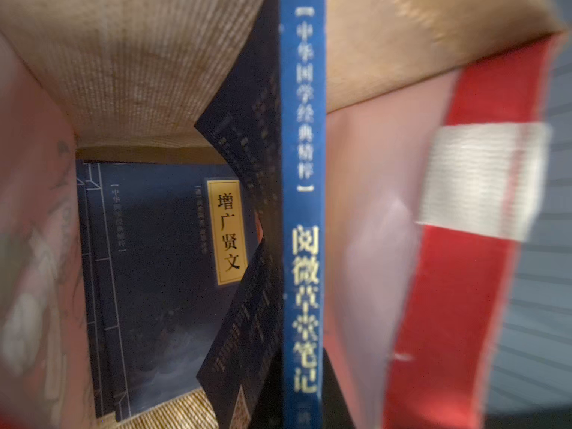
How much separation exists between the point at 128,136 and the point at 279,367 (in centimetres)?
16.7

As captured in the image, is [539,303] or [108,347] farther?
[539,303]

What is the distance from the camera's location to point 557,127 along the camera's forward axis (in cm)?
40.0

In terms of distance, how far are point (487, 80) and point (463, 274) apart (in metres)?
0.063

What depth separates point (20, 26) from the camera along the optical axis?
76 mm

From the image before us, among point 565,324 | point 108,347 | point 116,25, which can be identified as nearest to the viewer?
point 116,25

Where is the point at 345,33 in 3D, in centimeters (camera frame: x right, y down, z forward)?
(2.0, -5.7, 8.4)

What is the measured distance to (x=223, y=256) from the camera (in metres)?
0.245

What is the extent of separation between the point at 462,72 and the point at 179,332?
0.254 meters

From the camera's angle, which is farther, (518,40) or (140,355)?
(140,355)

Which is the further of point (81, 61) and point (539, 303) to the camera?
point (539, 303)

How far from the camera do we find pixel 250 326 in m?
0.124

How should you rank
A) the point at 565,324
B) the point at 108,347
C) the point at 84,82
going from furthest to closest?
the point at 565,324 → the point at 108,347 → the point at 84,82

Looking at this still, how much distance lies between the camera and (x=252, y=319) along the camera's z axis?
123mm

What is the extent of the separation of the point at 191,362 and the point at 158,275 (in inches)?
3.29

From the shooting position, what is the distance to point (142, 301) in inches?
8.24

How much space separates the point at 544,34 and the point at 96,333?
11.15 inches

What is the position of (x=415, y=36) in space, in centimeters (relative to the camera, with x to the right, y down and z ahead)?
(4.3, -5.5, 8.1)

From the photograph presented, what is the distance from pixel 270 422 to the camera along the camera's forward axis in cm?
6.2

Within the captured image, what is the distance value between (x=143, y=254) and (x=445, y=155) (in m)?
0.215

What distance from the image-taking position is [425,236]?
0.091 meters

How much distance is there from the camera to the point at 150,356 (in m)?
0.214

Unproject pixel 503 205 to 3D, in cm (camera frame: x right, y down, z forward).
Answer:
(6.8, -0.3, 7.5)
